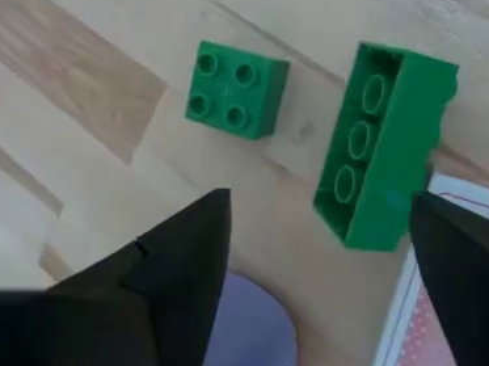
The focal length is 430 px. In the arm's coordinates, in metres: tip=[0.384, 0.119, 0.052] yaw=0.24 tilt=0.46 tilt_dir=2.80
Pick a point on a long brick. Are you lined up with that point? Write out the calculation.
Long brick: at (379, 146)
Where the gripper would land: (353, 179)
Gap right in the image ~ 0.008 m
Gap up in the image ~ 0.012 m
Image right, in the arm's axes = (cos(yaw), sin(yaw)) = (cos(0.24), sin(0.24)) = (0.971, 0.238)
Image up, in the arm's axes = (-sin(yaw), cos(yaw)) = (-0.238, 0.971)
Move = gap right * image right + gap up * image up = 0.008 * (0.971, 0.238) + 0.012 * (-0.238, 0.971) = (0.005, 0.014) m
New position = tip + move = (0.384, 0.119) + (0.005, 0.014) = (0.389, 0.133) m
Length of the move = sqrt(0.005**2 + 0.014**2) = 0.015 m
Lined up (within 0.02 m)? 0.015 < 0.02, so yes
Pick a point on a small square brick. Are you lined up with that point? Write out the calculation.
Small square brick: at (239, 89)
Where the gripper would land: (353, 179)
Gap right in the image ~ -0.046 m
Gap up in the image ~ 0.029 m
Image right, in the arm's axes = (cos(yaw), sin(yaw)) = (cos(0.24), sin(0.24)) = (0.971, 0.238)
Image up, in the arm's axes = (-sin(yaw), cos(yaw)) = (-0.238, 0.971)
Move = gap right * image right + gap up * image up = -0.046 * (0.971, 0.238) + 0.029 * (-0.238, 0.971) = (-0.052, 0.017) m
New position = tip + move = (0.384, 0.119) + (-0.052, 0.017) = (0.332, 0.136) m
Length of the move = sqrt((-0.052)**2 + 0.017**2) = 0.055 m
Lined up (within 0.02 m)? 0.055 >= 0.02, so no
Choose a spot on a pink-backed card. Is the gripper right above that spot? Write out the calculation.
Pink-backed card: at (428, 331)
Where the gripper would land: (353, 179)
Gap right in the image ~ 0.024 m
Gap up in the image ~ -0.054 m
Image right, in the arm's axes = (cos(yaw), sin(yaw)) = (cos(0.24), sin(0.24)) = (0.971, 0.238)
Image up, in the arm's axes = (-sin(yaw), cos(yaw)) = (-0.238, 0.971)
Move = gap right * image right + gap up * image up = 0.024 * (0.971, 0.238) + (-0.054) * (-0.238, 0.971) = (0.036, -0.047) m
New position = tip + move = (0.384, 0.119) + (0.036, -0.047) = (0.420, 0.072) m
Length of the move = sqrt(0.036**2 + (-0.047)**2) = 0.059 m
Lined up (within 0.02 m)? 0.059 >= 0.02, so no
